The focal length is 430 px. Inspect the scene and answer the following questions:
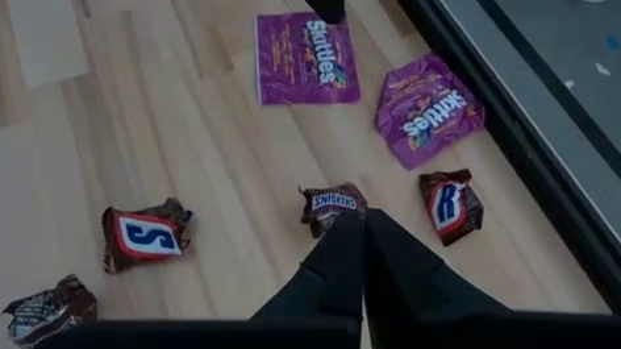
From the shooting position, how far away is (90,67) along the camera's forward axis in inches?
11.70

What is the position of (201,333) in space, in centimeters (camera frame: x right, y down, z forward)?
(-0.9, 1.3, 3.6)

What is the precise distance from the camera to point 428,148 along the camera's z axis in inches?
11.69

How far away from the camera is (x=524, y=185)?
302 millimetres

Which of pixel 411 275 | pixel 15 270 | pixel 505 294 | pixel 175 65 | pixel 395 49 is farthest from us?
pixel 395 49

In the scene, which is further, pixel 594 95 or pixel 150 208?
pixel 594 95

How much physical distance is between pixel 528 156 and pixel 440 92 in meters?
0.07

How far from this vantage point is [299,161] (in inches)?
11.32

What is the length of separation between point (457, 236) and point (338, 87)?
0.13 m

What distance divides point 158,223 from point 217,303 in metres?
0.06

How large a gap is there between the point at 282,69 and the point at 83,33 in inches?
5.85

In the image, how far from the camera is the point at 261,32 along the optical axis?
32.8 cm

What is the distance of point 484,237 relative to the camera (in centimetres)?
28.1

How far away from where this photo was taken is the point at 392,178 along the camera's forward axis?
0.29 m

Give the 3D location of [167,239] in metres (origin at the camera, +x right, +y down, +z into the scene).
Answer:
(-0.079, 0.036, 0.239)

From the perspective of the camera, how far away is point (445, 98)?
31.0 centimetres

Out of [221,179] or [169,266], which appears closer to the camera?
[169,266]

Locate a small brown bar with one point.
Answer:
(333,206)
